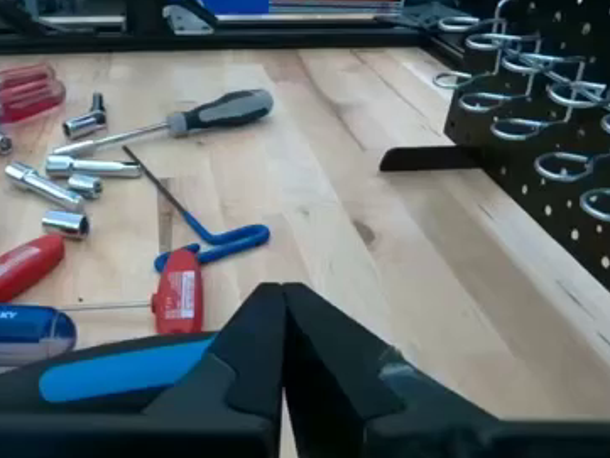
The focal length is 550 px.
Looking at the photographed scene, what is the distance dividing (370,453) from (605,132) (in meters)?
0.296

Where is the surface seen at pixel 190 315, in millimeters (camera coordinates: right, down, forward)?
(-59, 44, 274)

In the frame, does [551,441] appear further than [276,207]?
No

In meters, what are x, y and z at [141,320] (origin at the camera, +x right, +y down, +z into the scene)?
(-0.088, 0.049, 0.284)

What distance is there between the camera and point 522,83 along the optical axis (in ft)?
1.171

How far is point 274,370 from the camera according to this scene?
0.071 meters

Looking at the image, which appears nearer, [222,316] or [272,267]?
[222,316]

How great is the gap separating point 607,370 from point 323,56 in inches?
19.87

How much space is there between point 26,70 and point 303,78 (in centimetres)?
30.3

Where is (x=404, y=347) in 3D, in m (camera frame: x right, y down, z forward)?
(0.049, 0.060, 0.291)

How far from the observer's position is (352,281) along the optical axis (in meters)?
0.330

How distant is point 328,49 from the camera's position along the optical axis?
2.359ft

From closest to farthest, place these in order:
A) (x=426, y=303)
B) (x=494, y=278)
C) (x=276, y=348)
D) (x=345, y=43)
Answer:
1. (x=276, y=348)
2. (x=426, y=303)
3. (x=494, y=278)
4. (x=345, y=43)

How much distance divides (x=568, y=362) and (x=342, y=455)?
0.856ft

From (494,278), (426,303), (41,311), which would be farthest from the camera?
(494,278)

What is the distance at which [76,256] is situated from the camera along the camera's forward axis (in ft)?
1.054

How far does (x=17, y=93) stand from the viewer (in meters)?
0.468

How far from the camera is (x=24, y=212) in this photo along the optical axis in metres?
0.352

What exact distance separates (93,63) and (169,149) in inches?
9.90

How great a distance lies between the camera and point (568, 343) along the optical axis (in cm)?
30.7

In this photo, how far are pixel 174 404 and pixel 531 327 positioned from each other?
0.290m

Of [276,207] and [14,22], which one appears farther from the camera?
[14,22]

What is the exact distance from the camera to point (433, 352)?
0.290 m
